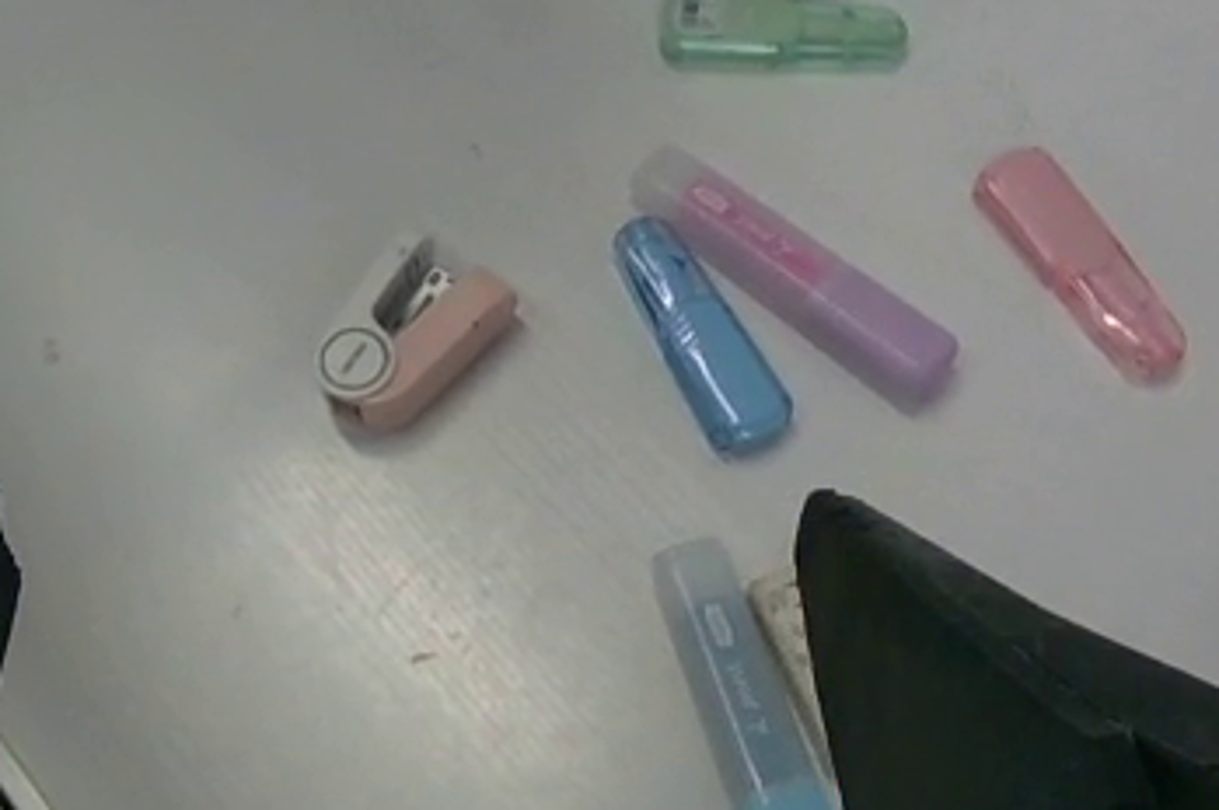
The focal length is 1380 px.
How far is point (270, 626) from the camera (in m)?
0.412
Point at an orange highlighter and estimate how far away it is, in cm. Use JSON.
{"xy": [1025, 186], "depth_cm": 44.3}
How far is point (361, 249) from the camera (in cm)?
46.7
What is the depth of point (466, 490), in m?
0.426
